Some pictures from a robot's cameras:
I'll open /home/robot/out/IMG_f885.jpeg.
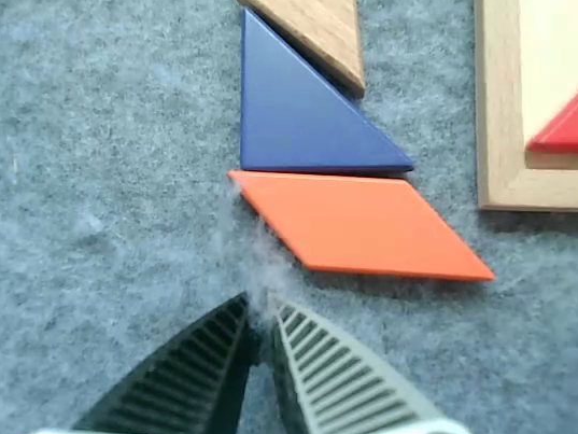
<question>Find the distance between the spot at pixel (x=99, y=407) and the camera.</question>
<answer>8.6 centimeters</answer>
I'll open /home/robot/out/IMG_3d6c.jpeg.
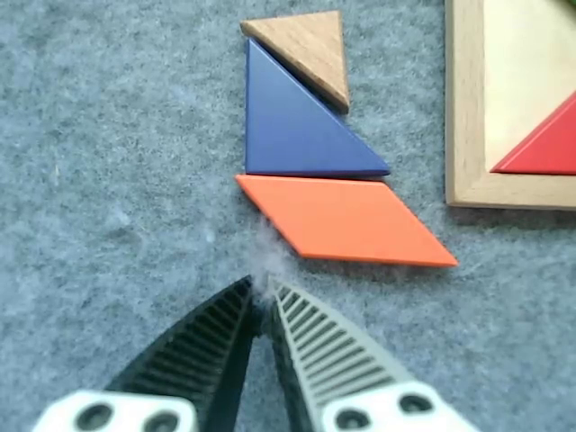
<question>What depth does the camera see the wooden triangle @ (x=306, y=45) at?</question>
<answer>13.3 centimeters</answer>
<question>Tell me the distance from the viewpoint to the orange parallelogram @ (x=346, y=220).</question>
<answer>12.5 centimeters</answer>
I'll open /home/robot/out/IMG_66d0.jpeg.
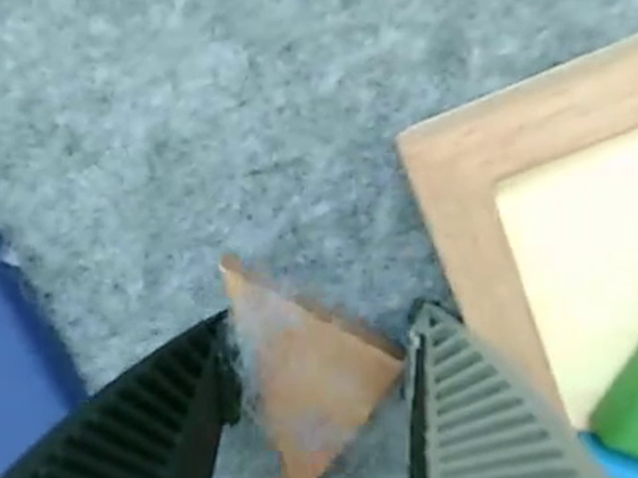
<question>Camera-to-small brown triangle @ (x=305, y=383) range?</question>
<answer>11.6 centimeters</answer>
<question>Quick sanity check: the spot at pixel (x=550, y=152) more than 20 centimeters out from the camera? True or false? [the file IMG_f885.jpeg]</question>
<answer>False</answer>
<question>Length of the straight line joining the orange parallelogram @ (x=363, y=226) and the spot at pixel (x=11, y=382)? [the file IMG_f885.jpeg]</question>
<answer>10.5 centimeters</answer>
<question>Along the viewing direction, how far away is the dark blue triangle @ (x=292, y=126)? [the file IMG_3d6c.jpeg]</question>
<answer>13.1 centimeters</answer>
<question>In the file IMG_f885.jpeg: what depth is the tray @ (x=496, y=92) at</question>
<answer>13.0 centimeters</answer>
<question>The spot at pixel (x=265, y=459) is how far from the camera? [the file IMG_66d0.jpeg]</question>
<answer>13.1 centimeters</answer>
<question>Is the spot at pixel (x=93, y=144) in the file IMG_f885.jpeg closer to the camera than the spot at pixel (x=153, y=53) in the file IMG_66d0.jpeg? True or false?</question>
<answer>False</answer>
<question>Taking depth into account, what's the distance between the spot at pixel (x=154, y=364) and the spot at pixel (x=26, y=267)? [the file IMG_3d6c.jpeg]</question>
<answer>7.9 centimeters</answer>
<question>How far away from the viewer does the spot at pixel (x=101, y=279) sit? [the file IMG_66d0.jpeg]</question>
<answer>11.4 centimeters</answer>
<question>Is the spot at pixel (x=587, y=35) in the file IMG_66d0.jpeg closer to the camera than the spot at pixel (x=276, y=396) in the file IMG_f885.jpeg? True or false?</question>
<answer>True</answer>
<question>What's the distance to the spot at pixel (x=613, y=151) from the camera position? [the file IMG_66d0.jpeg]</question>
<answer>10.5 centimeters</answer>
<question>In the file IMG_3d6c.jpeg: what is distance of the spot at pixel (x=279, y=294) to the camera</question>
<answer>11.9 centimeters</answer>
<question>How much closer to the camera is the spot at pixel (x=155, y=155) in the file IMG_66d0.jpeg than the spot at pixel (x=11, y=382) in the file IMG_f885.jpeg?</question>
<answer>2.8 centimeters</answer>
